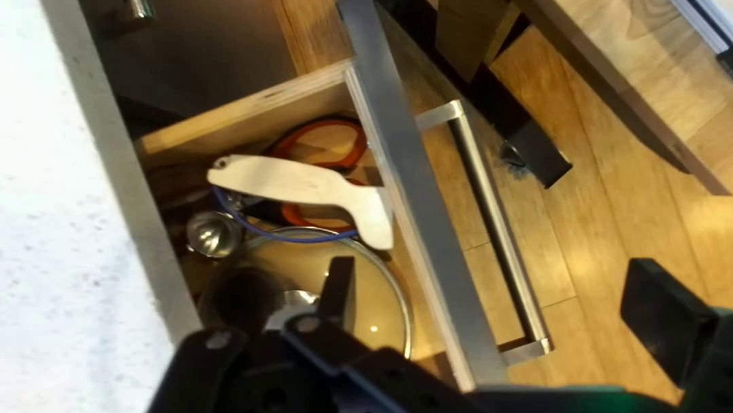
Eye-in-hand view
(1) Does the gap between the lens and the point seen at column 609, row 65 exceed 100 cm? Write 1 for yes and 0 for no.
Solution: 0
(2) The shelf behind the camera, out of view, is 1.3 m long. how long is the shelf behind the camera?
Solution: 1.3 m
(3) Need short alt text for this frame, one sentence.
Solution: Gripper view looking down at an open kitchen-style drawer with assorted utensils, above a wood floor.
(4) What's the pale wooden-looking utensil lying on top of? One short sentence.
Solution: It's lying on top of the tool with orange and black loop handles.
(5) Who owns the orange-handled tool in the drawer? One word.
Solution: Unknown
